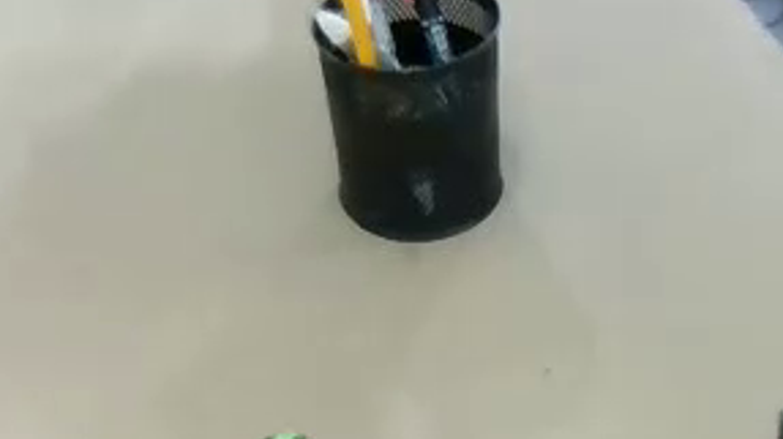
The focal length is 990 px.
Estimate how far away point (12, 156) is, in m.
0.495
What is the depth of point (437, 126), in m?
0.408
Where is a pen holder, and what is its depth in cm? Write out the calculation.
Location: (416, 132)
Edge pixels: (331, 116), (494, 99)
Span in pixels = √((494 − 331)² + (116 − 99)²) = 164 px
Real span ≈ 7.0 cm
Distance = focal length × real span ÷ span in pixels = 990 × 7.0 ÷ 164 = 42.3 cm
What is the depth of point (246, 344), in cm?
40.8
